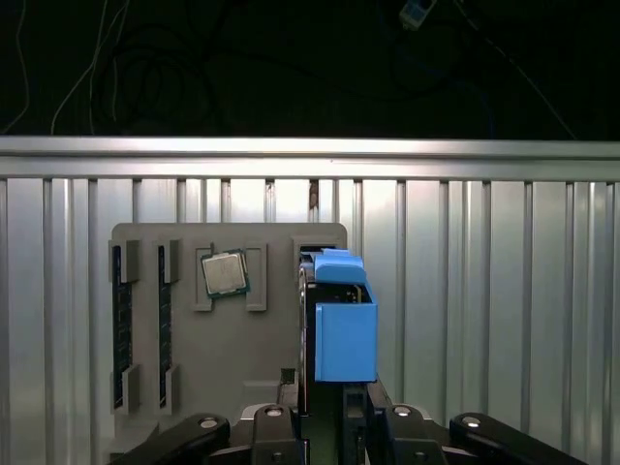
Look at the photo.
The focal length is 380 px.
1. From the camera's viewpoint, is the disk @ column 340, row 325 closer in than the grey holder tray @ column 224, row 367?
Yes.
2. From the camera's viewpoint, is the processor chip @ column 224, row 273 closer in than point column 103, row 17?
Yes.
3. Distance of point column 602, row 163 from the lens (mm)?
354
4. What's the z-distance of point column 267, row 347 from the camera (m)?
0.340
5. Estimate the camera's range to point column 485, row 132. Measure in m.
1.148
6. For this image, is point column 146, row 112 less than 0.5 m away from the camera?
No.
